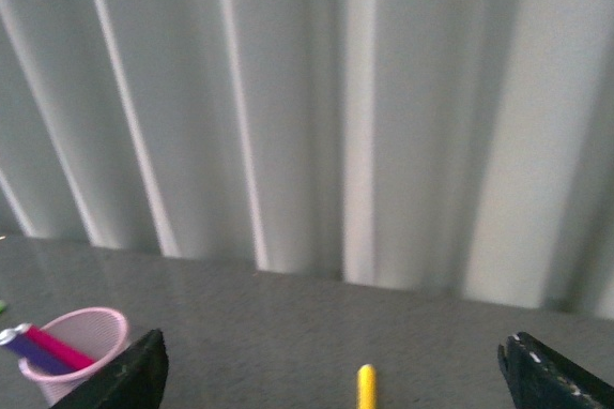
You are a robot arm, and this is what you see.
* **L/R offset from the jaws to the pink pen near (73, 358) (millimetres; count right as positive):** -215
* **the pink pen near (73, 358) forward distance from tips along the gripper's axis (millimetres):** 215
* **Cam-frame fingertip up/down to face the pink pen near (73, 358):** down
